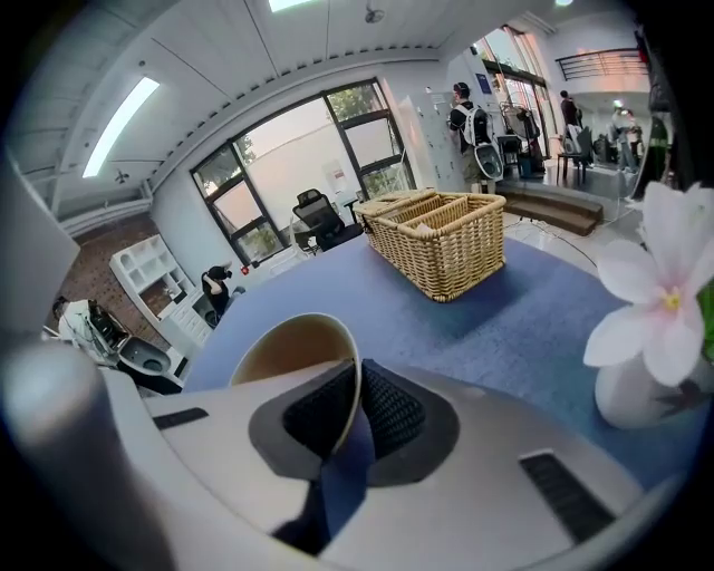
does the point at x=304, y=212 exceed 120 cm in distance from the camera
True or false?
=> true
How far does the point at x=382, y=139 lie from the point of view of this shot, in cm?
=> approximately 242 cm
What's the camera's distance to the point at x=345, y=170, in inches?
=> approximately 100 in
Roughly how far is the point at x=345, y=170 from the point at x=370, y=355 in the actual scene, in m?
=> approximately 3.08 m
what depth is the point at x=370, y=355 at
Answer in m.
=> approximately 0.18 m
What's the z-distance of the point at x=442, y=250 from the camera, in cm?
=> approximately 16 cm
